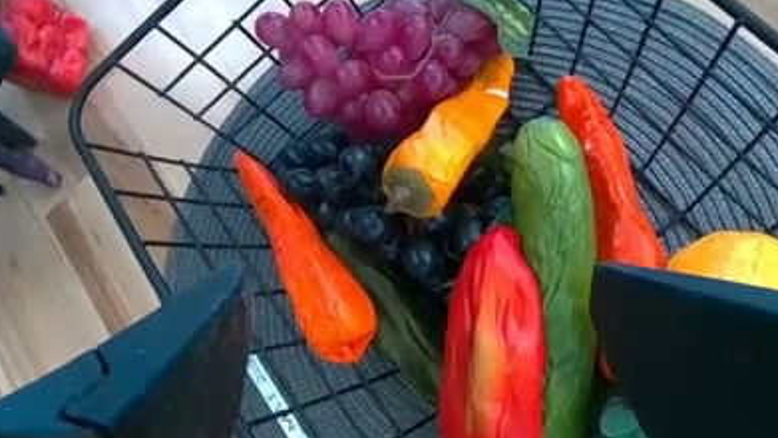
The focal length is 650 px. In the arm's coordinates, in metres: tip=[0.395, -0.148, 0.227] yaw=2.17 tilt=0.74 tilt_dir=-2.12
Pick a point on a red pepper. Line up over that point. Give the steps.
Red pepper: at (496, 345)
Spot straight below the gripper: (535, 343)
Gap right in the image ~ -0.014 m
Gap up in the image ~ -0.001 m
Image right, in the arm's axes = (cos(yaw), sin(yaw)) = (cos(2.17), sin(2.17)) = (-0.564, 0.826)
Image up, in the arm's axes = (-sin(yaw), cos(yaw)) = (-0.826, -0.564)
Move = gap right * image right + gap up * image up = -0.014 * (-0.564, 0.826) + (-0.001) * (-0.826, -0.564) = (0.009, -0.011) m
Target = tip + move = (0.395, -0.148) + (0.009, -0.011) = (0.404, -0.159) m
Distance to move = sqrt(0.009**2 + (-0.011)**2) = 0.014 m
Lined up to begin with (within 0.02 m)? 0.014 < 0.02, so yes
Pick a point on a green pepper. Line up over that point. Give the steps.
Green pepper: at (554, 210)
Spot straight below the gripper: (535, 343)
Gap right in the image ~ 0.012 m
Gap up in the image ~ 0.055 m
Image right, in the arm's axes = (cos(yaw), sin(yaw)) = (cos(2.17), sin(2.17)) = (-0.564, 0.826)
Image up, in the arm's axes = (-sin(yaw), cos(yaw)) = (-0.826, -0.564)
Move = gap right * image right + gap up * image up = 0.012 * (-0.564, 0.826) + 0.055 * (-0.826, -0.564) = (-0.052, -0.021) m
Target = tip + move = (0.395, -0.148) + (-0.052, -0.021) = (0.343, -0.169) m
Distance to move = sqrt((-0.052)**2 + (-0.021)**2) = 0.056 m
Lined up to begin with (within 0.02 m)? 0.056 >= 0.02, so no
